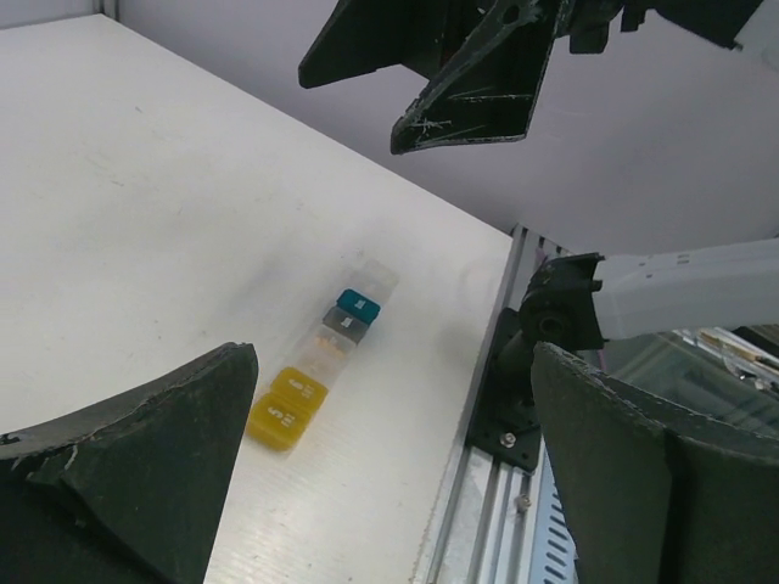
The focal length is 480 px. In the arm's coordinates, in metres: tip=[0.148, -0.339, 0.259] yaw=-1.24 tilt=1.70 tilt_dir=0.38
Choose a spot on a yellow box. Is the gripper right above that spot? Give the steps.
Yellow box: at (276, 422)
Spot straight below the gripper: (258, 582)
Offset right in the image: about -0.012 m (as if seen from straight overhead; perspective puts the point's pixel right of the landing spot)
Offset up in the image: about 0.097 m
Image right, in the arm's axes = (cos(yaw), sin(yaw)) = (cos(-1.24), sin(-1.24)) = (0.325, -0.946)
Image up, in the arm's axes = (-sin(yaw), cos(yaw)) = (0.946, 0.325)
Move = offset right * image right + offset up * image up = -0.012 * (0.325, -0.946) + 0.097 * (0.946, 0.325) = (0.088, 0.043) m
Goal = tip + move = (0.148, -0.339) + (0.088, 0.043) = (0.236, -0.296) m
Distance to move = sqrt(0.088^2 + 0.043^2) = 0.098 m
Lined up (within 0.02 m)? 0.098 >= 0.02, so no
